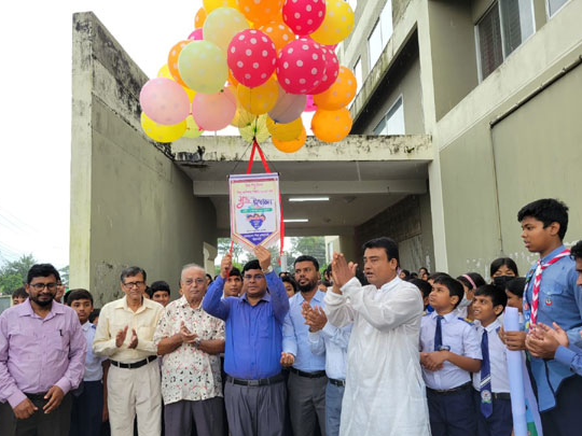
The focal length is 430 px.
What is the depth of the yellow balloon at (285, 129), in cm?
414.1
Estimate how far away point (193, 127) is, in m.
4.305
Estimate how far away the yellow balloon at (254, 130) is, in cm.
416.4
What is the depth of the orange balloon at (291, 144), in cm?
449.6
